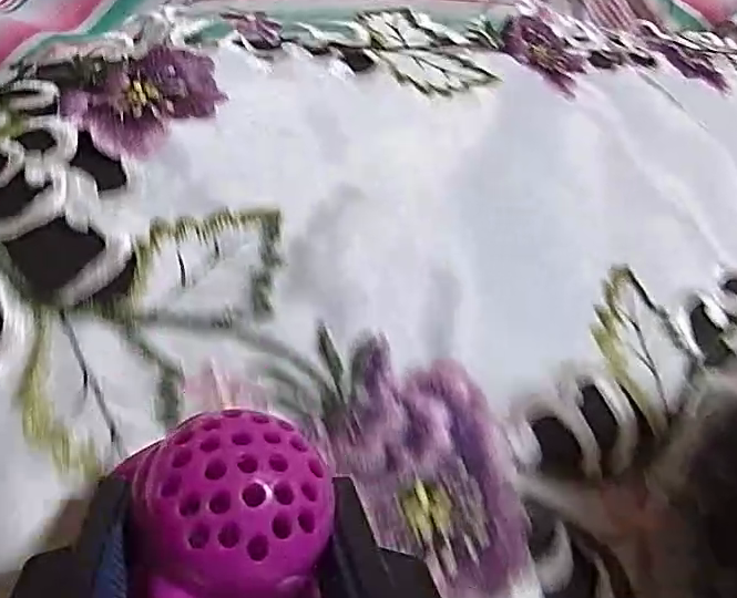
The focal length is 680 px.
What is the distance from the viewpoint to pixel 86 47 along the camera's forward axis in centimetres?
22.7

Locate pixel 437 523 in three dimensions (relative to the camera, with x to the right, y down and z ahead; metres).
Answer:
(0.016, 0.049, 0.144)

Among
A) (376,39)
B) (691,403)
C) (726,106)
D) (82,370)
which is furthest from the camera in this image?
(726,106)

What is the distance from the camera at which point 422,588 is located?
8.6 centimetres

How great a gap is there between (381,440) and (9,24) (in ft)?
1.09

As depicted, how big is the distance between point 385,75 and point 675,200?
0.13 metres

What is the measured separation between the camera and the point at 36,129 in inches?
7.32

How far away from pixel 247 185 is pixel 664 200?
171 millimetres

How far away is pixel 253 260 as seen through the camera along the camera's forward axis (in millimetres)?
178

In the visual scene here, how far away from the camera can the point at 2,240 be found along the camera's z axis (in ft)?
0.51

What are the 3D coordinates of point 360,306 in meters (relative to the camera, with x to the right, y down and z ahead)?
(-0.002, 0.002, 0.178)

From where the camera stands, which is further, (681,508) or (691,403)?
(691,403)

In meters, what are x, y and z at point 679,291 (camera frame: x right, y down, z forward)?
(0.112, -0.003, 0.226)

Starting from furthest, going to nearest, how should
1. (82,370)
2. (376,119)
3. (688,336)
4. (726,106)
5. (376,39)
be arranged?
(726,106), (376,39), (376,119), (688,336), (82,370)

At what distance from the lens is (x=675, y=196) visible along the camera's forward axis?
265mm

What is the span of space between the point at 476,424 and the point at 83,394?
93mm

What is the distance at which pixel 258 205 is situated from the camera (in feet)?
0.63

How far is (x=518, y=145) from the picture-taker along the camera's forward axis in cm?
24.9

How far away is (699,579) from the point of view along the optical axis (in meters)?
0.15

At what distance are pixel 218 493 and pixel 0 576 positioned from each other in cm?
5.6

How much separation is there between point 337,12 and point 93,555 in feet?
0.92

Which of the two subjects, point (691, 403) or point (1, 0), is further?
point (1, 0)
